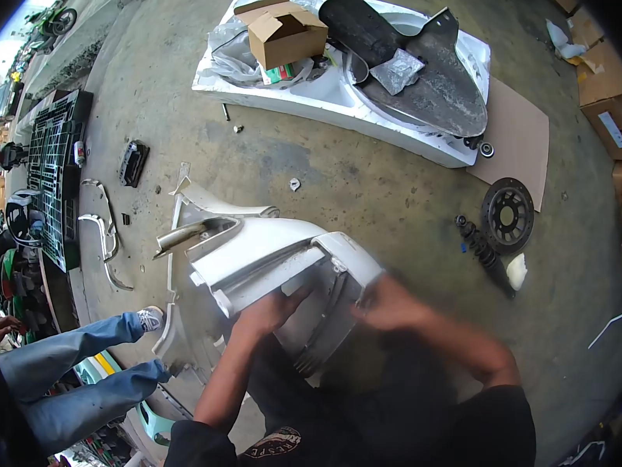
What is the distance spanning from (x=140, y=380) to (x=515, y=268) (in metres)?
1.335

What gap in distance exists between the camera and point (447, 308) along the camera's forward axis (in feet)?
1.978

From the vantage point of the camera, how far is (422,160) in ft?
1.808

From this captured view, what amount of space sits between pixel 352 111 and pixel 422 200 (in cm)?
29.5

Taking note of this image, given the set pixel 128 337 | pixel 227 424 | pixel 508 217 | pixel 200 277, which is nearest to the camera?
pixel 200 277

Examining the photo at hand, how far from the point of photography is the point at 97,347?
51.8 cm

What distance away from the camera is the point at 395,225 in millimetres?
595

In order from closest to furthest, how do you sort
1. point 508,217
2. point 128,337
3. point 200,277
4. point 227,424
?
point 200,277
point 227,424
point 508,217
point 128,337

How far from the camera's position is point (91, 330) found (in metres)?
0.527

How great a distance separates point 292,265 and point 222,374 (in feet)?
0.907

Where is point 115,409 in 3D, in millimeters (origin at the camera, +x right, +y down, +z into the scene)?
(-638, 572, 412)

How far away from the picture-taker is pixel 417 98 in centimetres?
42.3

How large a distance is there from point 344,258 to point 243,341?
0.234 metres

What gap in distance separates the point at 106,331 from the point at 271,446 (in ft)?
2.593

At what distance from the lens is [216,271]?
0.451 feet

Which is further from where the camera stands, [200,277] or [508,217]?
[508,217]

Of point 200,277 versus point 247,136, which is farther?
point 247,136

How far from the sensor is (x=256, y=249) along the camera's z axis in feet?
0.528

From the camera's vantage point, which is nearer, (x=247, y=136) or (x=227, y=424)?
(x=227, y=424)

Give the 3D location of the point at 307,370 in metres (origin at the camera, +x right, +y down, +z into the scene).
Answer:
(-0.008, 0.389, 0.604)

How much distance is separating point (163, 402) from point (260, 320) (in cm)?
141.2

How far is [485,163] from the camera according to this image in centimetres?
49.5

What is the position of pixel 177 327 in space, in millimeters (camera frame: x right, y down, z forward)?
(-439, 309, 655)
